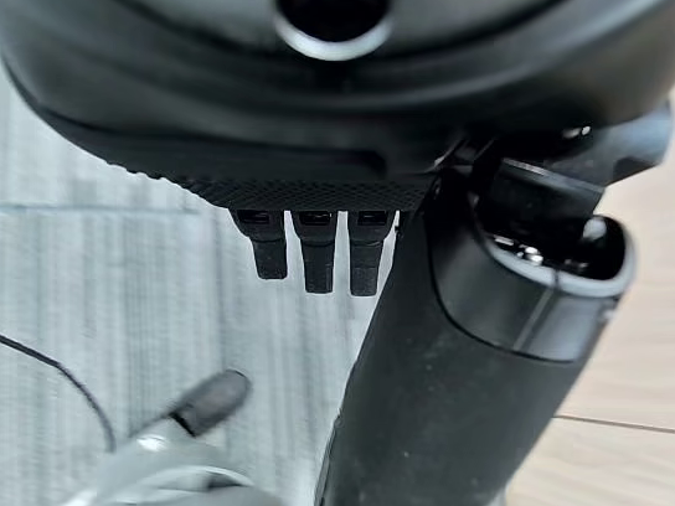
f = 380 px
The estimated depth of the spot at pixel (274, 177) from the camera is 6.4 cm.
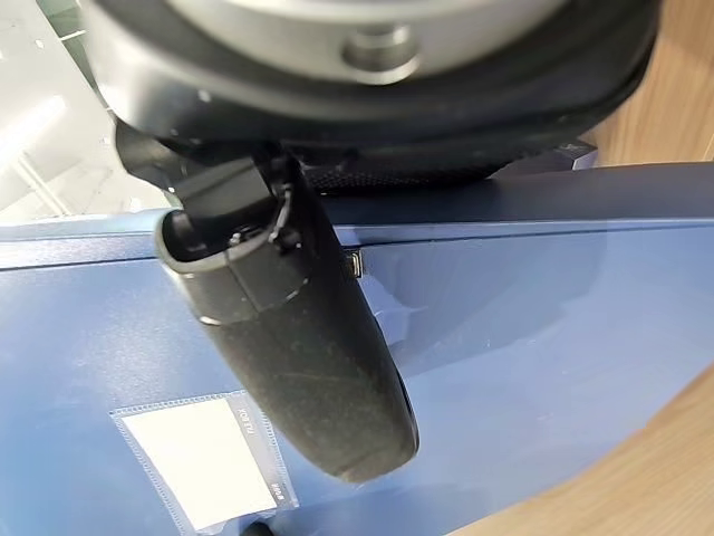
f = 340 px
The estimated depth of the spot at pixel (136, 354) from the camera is 11.1 cm.
